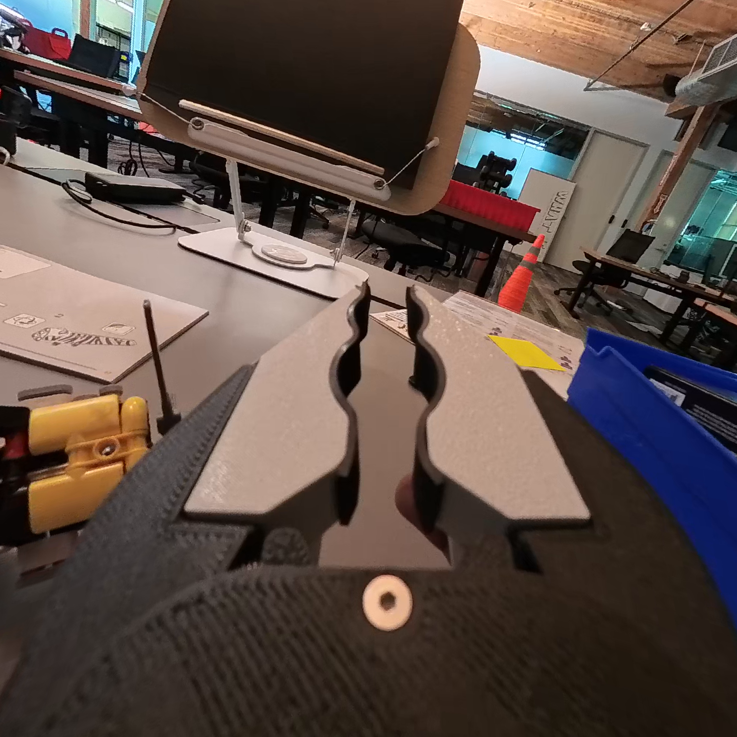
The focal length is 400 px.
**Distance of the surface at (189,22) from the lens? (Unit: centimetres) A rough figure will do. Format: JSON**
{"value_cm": 39}

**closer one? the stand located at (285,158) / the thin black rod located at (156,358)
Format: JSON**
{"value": "thin black rod"}

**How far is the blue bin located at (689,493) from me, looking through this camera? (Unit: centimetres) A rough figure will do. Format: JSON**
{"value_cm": 18}

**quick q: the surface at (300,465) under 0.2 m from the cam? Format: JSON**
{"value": true}

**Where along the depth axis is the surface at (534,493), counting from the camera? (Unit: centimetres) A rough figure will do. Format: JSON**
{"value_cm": 7}

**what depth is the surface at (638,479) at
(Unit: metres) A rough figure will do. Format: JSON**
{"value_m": 0.07}

